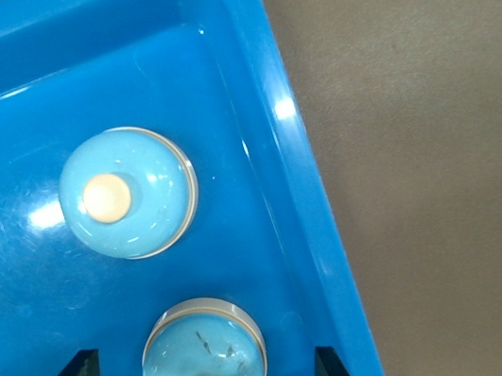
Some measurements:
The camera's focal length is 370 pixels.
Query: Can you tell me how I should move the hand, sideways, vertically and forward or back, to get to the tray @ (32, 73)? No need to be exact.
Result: 9 centimeters left, 13 centimeters up and 3 centimeters forward
